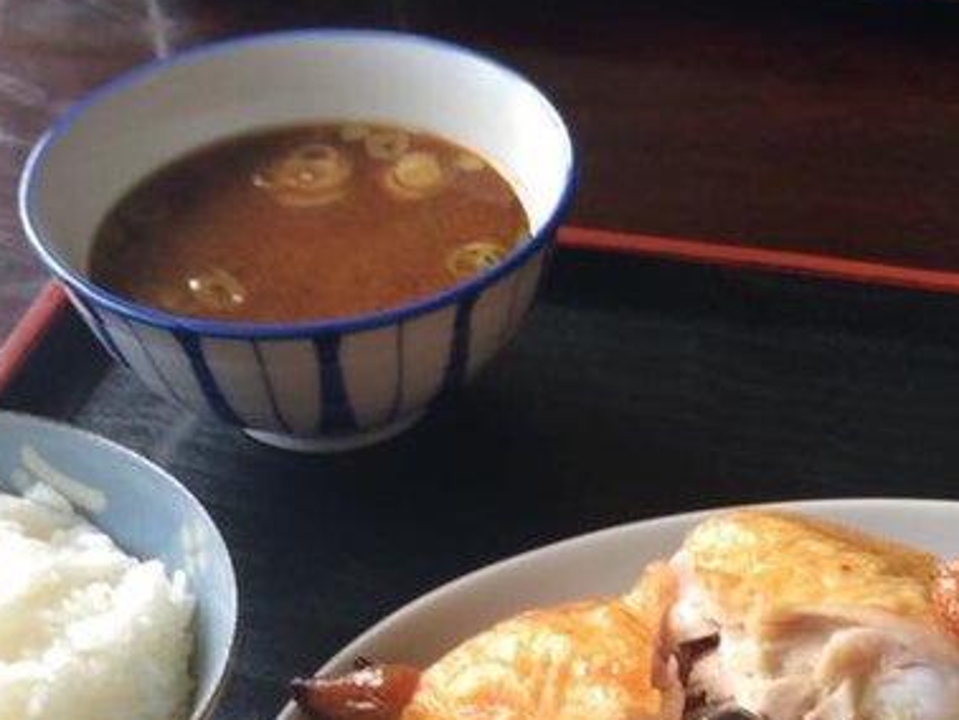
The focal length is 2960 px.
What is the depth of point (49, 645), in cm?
53.5
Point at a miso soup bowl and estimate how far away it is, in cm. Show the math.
Position in the image: (318, 351)
Edges: (24, 224), (556, 224)
Size in the image = 556 − 24 = 532 px
Physical size ≈ 11.3 cm
Distance from the camera = focal length × physical size / size in the image = 2960 × 11.3 / 532 = 62.9 cm
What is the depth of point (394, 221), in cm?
63.7
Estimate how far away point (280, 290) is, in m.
0.625
